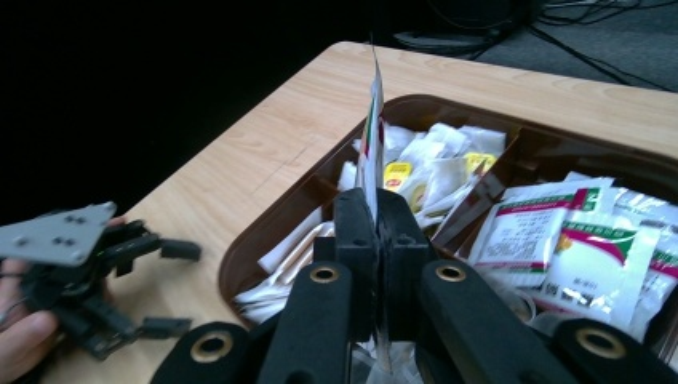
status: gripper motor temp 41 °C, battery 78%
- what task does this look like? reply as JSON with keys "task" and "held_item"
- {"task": "picking or sorting packets at a divided tray", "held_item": "thin flat packet"}
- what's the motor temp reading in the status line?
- 41 °C
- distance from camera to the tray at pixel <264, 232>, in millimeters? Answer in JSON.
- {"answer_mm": 293}
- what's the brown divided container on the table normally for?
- It's for keeping small items sorted in separate compartments.
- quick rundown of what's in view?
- There's a wooden table, a brown divided tray of packets, a black gripper in front, a second gripper device with a hand at left, and some dark cables in the background.
